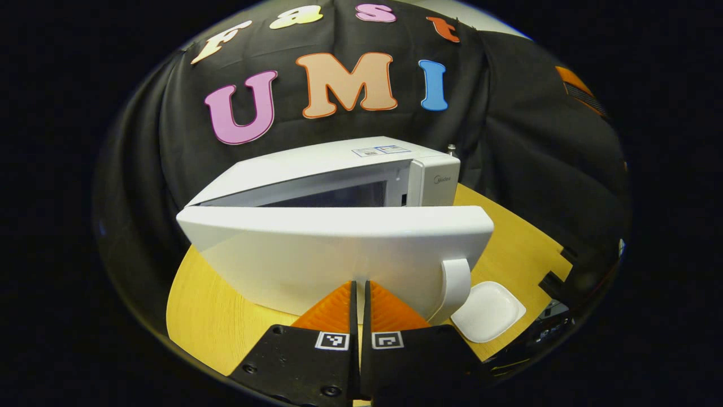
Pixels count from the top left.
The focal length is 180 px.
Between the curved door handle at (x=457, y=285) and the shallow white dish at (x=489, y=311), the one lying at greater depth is the shallow white dish.
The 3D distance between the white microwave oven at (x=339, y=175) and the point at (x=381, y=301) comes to 16 cm.
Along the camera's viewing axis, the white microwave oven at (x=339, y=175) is 21 cm out.
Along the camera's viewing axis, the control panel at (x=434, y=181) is 24 cm out.
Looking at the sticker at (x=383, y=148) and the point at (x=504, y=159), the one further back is the point at (x=504, y=159).
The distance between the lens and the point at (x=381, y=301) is 11 cm.
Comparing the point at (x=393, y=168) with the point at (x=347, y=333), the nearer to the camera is the point at (x=347, y=333).
